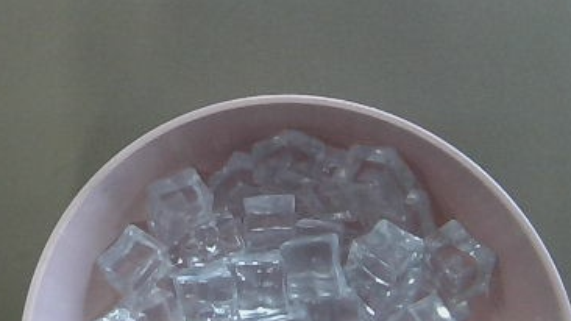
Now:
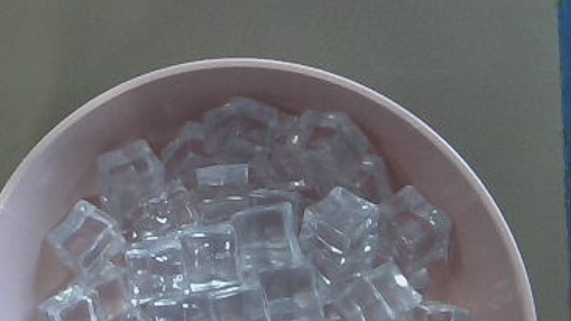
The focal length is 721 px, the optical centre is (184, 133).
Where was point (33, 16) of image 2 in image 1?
[83, 43]
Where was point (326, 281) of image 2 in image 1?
[370, 311]
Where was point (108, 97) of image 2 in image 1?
[166, 128]
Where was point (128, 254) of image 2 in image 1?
[178, 280]
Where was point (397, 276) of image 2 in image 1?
[439, 308]
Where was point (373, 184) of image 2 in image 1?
[418, 218]
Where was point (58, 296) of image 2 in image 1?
[105, 318]
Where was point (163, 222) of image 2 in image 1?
[211, 249]
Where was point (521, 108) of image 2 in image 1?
[560, 145]
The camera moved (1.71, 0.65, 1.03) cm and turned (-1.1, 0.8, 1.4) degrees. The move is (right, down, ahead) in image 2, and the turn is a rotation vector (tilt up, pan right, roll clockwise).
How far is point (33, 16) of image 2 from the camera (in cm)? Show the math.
Match in image 1: (83, 43)
Lens distortion: small
With the camera's turn undone = (83, 43) rotated by (1.1, -0.8, -1.4) degrees = (70, 31)
Parallax in x = 70 − 33 = 37 px
Pixels from centre = 70 − 184 = -114 px
Depth = (focal length × move right − pixels from centre × move ahead) / parallax = (721 × 1.71 − (-114) × 1.03) / 37 = (1232.91 − (-117.42)) / 37 = 1350.33 / 37 = 36.5 cm
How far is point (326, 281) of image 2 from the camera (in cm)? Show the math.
Match in image 1: (370, 311)
Lens distortion: small
With the camera's turn undone = (370, 311) rotated by (1.1, -0.8, -1.4) degrees = (363, 291)
Parallax in x = 363 − 326 = 37 px
Pixels from centre = 363 − 184 = 179 px
Depth = (focal length × move right − pixels from centre × move ahead) / parallax = (721 × 1.71 − 179 × 1.03) / 37 = (1232.91 − 184.37) / 37 = 1048.54 / 37 = 28.3 cm
